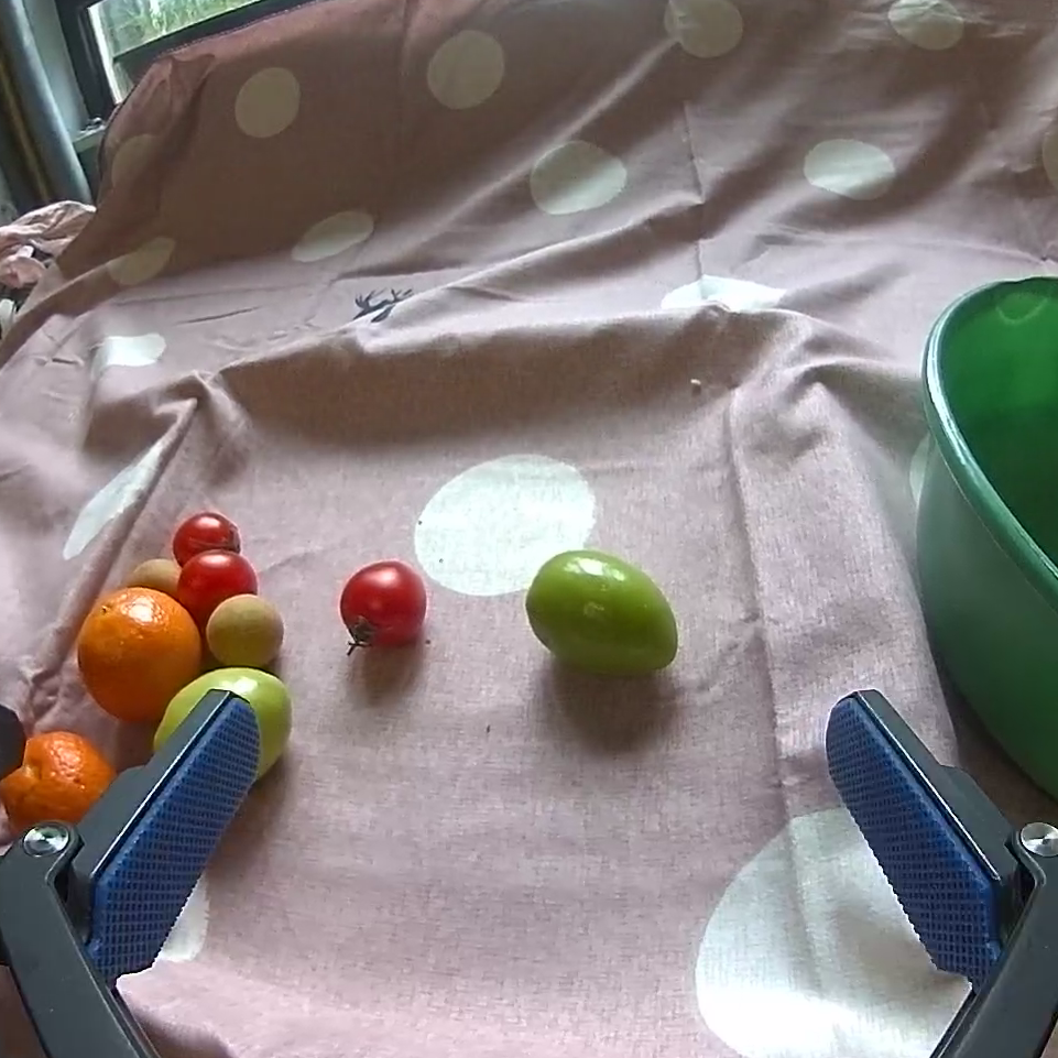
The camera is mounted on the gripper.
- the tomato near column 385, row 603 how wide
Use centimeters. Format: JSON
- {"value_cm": 2.8}
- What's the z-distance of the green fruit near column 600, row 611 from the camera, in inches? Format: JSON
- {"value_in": 7.2}
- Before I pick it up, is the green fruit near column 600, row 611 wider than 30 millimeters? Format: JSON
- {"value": true}
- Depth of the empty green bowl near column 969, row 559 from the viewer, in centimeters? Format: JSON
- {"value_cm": 13.4}
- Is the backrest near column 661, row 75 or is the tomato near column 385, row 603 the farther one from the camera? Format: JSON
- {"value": "backrest"}
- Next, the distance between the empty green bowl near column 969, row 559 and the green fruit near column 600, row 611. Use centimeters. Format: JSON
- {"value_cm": 9.8}
